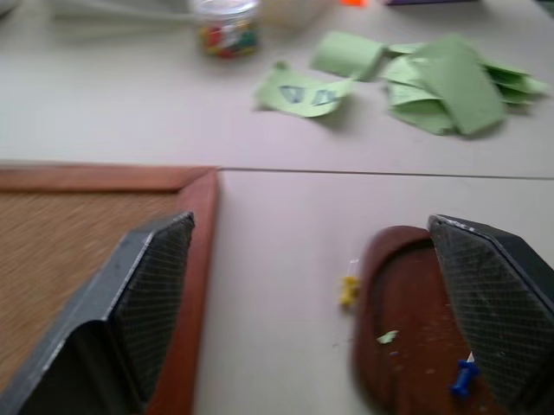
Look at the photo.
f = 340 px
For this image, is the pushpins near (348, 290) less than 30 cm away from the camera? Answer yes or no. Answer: Yes.
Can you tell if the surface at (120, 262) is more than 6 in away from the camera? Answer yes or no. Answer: No.
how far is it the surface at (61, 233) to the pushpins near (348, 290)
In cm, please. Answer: 14.9
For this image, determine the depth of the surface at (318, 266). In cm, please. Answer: 17.7
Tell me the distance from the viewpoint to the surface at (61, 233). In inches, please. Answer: 6.9
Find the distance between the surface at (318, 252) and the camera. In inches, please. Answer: 7.2
